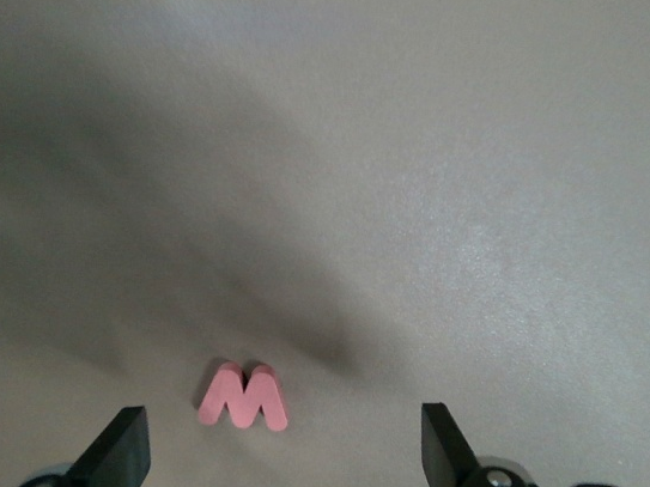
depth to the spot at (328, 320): 188 millimeters
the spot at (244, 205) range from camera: 182 millimeters
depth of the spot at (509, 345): 191 millimeters
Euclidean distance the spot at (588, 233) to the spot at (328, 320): 110 millimeters
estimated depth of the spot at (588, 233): 187 millimeters
